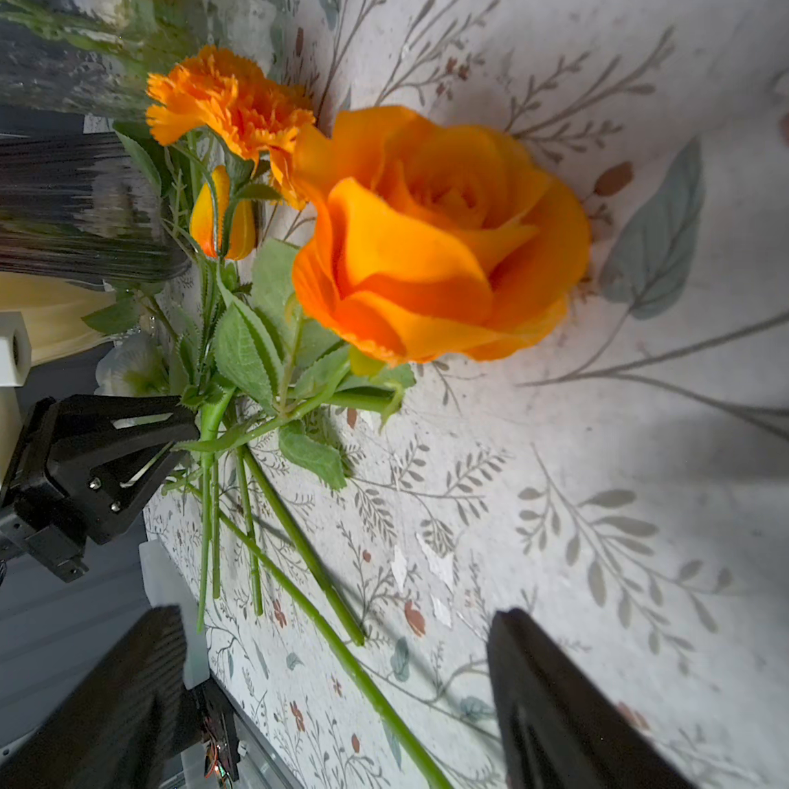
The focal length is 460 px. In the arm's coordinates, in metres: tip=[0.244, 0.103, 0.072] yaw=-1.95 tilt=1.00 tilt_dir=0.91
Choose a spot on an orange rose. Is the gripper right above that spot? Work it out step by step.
Orange rose: pixel (444, 258)
Spot straight below the gripper: (541, 527)
Error right in the image ≈ 0.002 m
Error up in the image ≈ 0.071 m
Image right, in the arm's axes = (cos(yaw), sin(yaw)) = (cos(-1.95), sin(-1.95)) = (-0.370, -0.929)
Image up, in the arm's axes = (-sin(yaw), cos(yaw)) = (0.929, -0.370)
Move = error right · image right + error up · image up = 0.002 · (-0.370, -0.929) + 0.071 · (0.929, -0.370) = (0.065, -0.028) m
Target = tip + move = (0.244, 0.103) + (0.065, -0.028) = (0.309, 0.075) m
Distance to move = √(0.065² + (-0.028)²) = 0.071 m
Lined up (within 0.02 m)? 0.071 ≥ 0.02, so no
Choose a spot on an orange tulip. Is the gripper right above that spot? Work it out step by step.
Orange tulip: pixel (201, 220)
Spot straight below the gripper: (541, 527)
Error right in the image ≈ -0.184 m
Error up in the image ≈ 0.086 m
Image right, in the arm's axes = (cos(yaw), sin(yaw)) = (cos(-1.95), sin(-1.95)) = (-0.370, -0.929)
Image up, in the arm's axes = (-sin(yaw), cos(yaw)) = (0.929, -0.370)
Move = error right · image right + error up · image up = -0.184 · (-0.370, -0.929) + 0.086 · (0.929, -0.370) = (0.148, 0.139) m
Target = tip + move = (0.244, 0.103) + (0.148, 0.139) = (0.392, 0.242) m
Distance to move = √(0.148² + 0.139²) = 0.203 m
Lined up (within 0.02 m)? 0.203 ≥ 0.02, so no
